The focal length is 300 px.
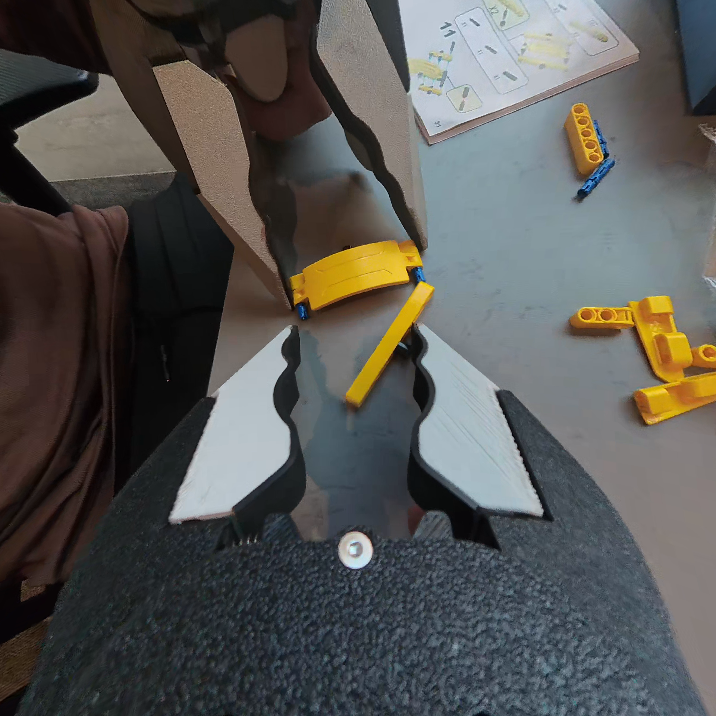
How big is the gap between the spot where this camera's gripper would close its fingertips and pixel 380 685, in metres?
0.127

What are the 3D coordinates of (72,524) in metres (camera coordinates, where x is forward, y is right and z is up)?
(0.222, -0.211, -0.123)

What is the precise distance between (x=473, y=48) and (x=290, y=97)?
0.129 metres

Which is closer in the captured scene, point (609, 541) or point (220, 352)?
point (609, 541)

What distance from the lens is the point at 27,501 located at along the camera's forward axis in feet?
0.702

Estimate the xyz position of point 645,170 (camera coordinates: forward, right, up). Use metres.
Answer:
(0.156, 0.149, 0.098)

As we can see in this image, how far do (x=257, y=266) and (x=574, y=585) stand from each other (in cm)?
15.2

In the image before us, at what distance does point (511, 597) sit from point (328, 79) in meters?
0.165

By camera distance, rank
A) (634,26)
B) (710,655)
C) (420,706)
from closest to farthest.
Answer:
1. (420,706)
2. (710,655)
3. (634,26)

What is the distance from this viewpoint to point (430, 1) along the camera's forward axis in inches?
7.84

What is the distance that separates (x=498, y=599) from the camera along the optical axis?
46mm

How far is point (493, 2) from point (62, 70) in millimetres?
385

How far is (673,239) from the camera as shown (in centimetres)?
14.6

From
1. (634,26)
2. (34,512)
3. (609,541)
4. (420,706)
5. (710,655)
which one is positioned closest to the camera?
(420,706)

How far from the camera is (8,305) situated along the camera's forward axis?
20.3cm

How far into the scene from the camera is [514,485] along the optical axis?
0.067 meters

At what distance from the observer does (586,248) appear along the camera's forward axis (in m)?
0.151

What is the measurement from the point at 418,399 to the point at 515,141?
0.166 metres

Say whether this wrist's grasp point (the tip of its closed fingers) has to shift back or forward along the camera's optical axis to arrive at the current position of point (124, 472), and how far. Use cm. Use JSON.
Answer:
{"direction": "forward", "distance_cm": 8.6}

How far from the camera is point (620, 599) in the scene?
1.94 inches

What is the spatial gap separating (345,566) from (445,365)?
0.072m

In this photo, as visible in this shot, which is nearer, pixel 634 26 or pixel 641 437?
pixel 641 437

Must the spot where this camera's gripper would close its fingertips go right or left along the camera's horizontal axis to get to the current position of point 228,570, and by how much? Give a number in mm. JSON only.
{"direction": "left", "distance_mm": 21}

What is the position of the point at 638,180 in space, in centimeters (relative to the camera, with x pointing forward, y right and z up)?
(15.5, 14.5, 9.2)

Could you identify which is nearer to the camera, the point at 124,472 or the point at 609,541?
the point at 609,541

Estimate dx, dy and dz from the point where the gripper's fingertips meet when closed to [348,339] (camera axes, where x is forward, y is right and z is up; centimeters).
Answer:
(0.5, -0.5, -0.5)

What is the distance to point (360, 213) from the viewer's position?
176 mm
